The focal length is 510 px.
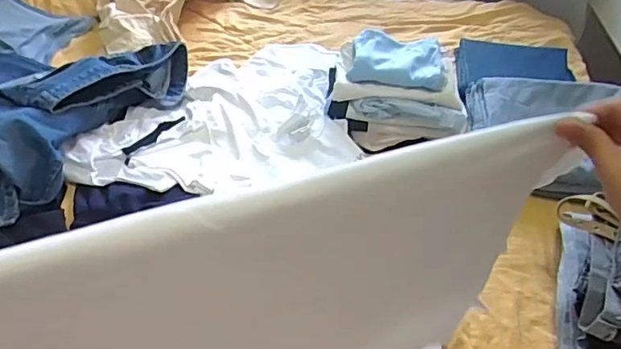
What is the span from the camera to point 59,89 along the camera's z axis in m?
0.926

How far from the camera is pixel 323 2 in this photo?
146.6 centimetres

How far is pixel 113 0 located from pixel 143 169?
62.3 cm

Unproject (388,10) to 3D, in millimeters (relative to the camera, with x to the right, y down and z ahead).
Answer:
(222, -469, 1457)

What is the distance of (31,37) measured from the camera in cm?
119.5

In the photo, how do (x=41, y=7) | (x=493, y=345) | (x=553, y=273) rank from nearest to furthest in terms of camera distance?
1. (x=493, y=345)
2. (x=553, y=273)
3. (x=41, y=7)

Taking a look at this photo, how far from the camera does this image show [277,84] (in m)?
1.120

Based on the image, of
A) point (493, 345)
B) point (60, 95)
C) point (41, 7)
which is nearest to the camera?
point (493, 345)

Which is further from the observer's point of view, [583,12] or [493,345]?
[583,12]

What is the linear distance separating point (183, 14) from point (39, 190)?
0.672 metres

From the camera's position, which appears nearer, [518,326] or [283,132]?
[518,326]

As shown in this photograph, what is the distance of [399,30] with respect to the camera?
52.17 inches

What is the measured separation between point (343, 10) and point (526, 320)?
99.5 centimetres

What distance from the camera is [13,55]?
1.122 metres

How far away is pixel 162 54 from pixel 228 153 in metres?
0.314

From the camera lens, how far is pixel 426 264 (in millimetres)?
446

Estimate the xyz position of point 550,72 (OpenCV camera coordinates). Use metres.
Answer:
(0.551, -0.234, 1.168)

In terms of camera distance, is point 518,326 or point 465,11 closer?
point 518,326

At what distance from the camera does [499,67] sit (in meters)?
1.188

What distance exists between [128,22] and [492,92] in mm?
831

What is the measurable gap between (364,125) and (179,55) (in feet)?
1.453

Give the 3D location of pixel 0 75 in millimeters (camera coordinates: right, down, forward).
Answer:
(-652, -209, 1070)

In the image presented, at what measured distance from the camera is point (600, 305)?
63.1 centimetres
